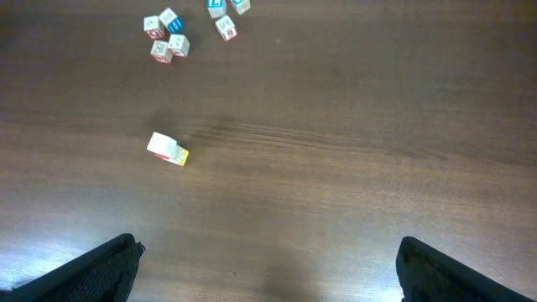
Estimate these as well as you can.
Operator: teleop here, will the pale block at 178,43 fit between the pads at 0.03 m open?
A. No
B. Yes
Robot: A
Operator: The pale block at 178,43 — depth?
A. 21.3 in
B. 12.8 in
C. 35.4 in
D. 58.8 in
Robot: A
